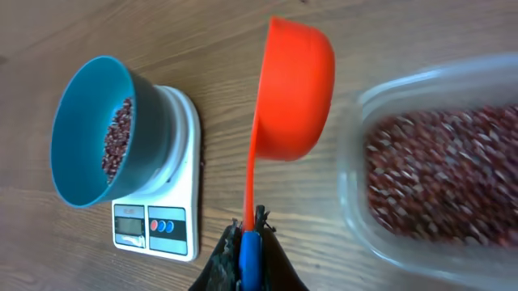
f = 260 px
In the left-right direction, how far is the orange plastic scoop seen at (295,89) from the fingers?
=> right 0.016m
Tool tip moves 0.02m along its heading. Still short of the orange plastic scoop seen at (295,89) afterwards? Return a boolean.
=> true
